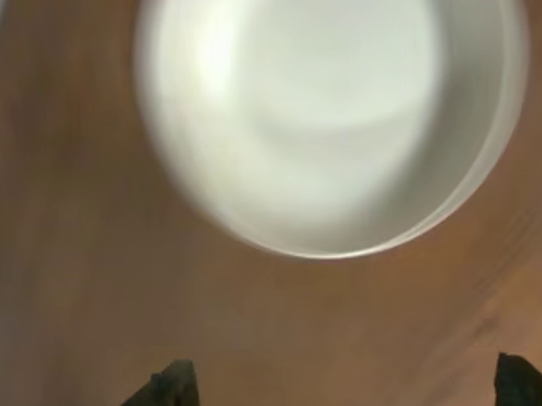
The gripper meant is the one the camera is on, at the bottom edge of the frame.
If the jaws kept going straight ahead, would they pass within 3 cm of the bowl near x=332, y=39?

yes

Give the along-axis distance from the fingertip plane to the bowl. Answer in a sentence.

The approach depth from the fingertips to the bowl is about 24 cm.

